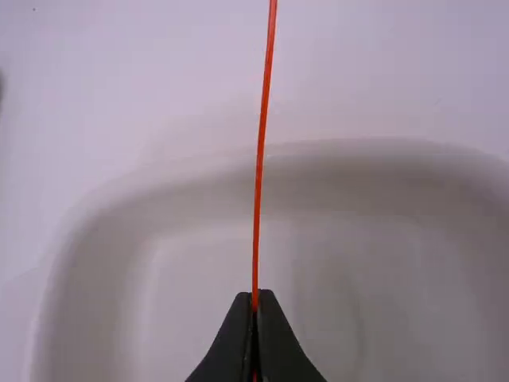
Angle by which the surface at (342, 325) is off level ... 1 deg
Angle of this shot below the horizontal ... 67 deg
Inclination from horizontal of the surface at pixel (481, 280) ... 66 deg
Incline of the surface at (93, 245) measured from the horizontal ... 69 deg
